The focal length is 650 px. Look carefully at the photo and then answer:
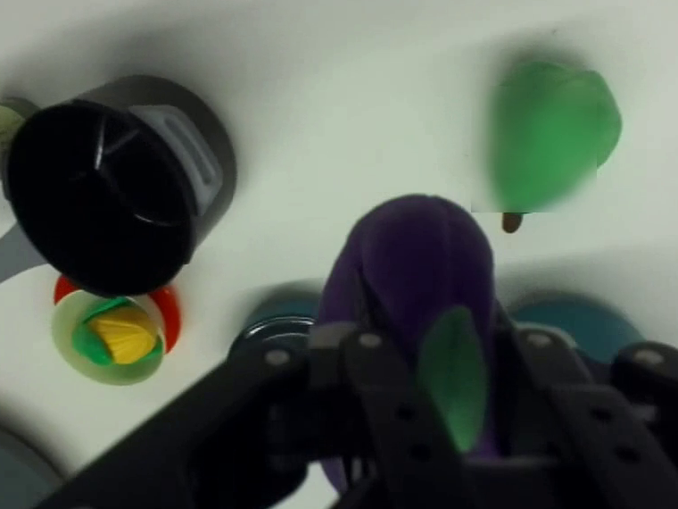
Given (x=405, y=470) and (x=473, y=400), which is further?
(x=473, y=400)

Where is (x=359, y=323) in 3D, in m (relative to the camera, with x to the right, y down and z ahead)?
(0.004, 0.015, 0.144)

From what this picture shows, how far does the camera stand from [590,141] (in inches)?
12.65

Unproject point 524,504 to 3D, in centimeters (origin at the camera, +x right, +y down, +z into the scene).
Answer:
(2.5, 3.4, 9.1)

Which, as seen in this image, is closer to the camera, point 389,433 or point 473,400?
point 389,433

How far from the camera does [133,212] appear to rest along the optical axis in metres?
0.422

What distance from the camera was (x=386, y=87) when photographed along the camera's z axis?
37.6 cm

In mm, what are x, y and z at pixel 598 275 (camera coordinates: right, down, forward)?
(157, 12, 412)

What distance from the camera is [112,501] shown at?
0.086 m

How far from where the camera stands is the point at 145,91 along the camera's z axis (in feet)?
1.136

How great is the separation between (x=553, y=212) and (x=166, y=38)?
252 millimetres

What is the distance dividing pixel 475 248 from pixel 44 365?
45.5 cm

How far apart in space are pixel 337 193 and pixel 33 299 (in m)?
0.252

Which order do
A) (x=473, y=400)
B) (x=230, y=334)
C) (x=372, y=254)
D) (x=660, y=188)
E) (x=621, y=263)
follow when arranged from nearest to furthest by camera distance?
1. (x=473, y=400)
2. (x=372, y=254)
3. (x=660, y=188)
4. (x=621, y=263)
5. (x=230, y=334)

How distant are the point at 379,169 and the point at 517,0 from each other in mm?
119

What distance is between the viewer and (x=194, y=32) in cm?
37.5

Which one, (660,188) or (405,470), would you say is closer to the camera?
(405,470)

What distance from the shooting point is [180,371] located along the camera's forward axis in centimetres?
49.5

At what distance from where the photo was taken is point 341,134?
0.393m

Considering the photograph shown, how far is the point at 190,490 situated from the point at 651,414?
8.2cm

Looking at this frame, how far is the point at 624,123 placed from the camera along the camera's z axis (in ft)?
1.207

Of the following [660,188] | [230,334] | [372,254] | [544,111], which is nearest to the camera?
[372,254]

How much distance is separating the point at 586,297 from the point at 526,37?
0.166 meters
